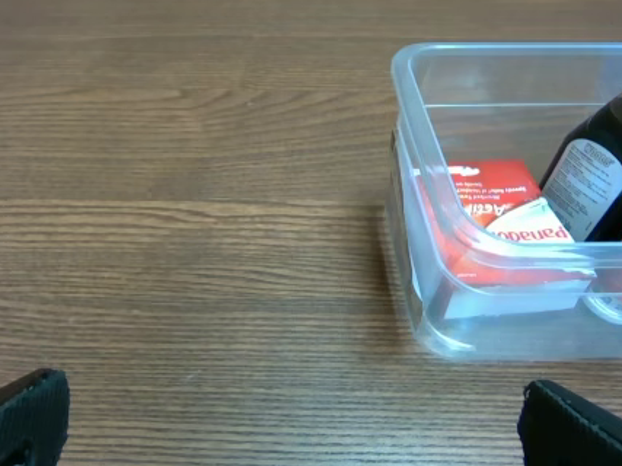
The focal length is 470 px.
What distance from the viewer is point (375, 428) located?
0.691 ft

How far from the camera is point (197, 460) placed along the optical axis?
0.647ft

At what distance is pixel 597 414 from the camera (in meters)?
0.077

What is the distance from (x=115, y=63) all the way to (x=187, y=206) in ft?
0.604

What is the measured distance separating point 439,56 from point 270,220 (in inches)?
5.10

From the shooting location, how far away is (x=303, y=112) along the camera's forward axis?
35.8 cm

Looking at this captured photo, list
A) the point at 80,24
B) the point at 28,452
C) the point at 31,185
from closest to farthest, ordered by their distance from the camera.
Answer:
the point at 28,452
the point at 31,185
the point at 80,24

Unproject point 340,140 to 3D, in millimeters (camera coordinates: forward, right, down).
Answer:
(339, 20, -66)

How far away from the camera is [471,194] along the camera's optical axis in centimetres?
26.2

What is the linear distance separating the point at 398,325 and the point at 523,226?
0.083 m

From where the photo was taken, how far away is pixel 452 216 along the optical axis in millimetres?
164

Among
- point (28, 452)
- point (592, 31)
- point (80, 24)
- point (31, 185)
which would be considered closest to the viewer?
point (28, 452)

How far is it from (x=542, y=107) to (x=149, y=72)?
0.969ft

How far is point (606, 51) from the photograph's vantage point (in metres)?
0.240

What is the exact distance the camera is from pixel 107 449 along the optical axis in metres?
0.198

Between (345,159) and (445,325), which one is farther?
(345,159)

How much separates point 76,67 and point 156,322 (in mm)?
261

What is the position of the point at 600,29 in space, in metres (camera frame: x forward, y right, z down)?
(0.474, 0.287, -0.201)

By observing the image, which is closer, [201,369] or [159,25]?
[201,369]

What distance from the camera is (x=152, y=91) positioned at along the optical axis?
367 millimetres

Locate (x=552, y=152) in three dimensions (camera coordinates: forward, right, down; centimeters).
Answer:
(29.2, 14.7, -4.9)

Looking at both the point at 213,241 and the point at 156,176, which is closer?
the point at 213,241

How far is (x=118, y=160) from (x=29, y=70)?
0.148m
